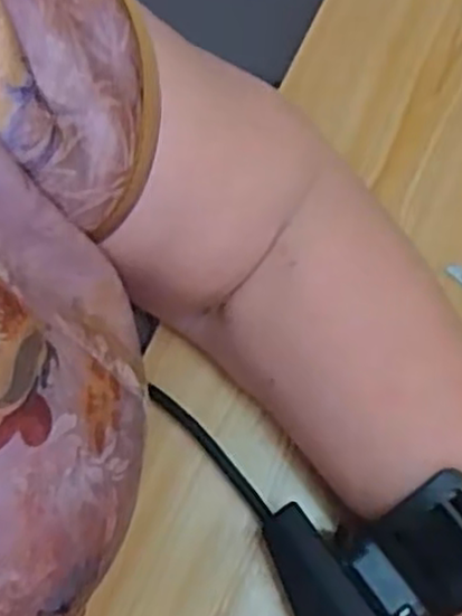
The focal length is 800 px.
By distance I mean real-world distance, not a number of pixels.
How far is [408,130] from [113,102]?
215 millimetres

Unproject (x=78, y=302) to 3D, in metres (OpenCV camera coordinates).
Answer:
(-0.044, -0.001, 0.229)

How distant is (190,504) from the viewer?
31.3cm

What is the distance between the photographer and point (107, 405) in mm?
207

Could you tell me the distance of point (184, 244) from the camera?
0.259m

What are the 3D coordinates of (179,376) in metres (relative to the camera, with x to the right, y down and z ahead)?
(-0.021, 0.028, 0.327)

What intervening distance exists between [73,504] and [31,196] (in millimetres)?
76

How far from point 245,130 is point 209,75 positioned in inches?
0.81

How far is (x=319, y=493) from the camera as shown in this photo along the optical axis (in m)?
0.313

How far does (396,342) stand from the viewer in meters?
0.261

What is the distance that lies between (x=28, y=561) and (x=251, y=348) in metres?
0.120

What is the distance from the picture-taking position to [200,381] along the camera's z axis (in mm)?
326

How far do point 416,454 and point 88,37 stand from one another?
15.5 centimetres

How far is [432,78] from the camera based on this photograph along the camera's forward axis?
388mm

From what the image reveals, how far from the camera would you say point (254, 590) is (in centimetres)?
30.5

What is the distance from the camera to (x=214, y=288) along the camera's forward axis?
11.02 inches

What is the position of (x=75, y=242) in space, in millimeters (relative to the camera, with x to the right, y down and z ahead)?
(-42, -17, 213)
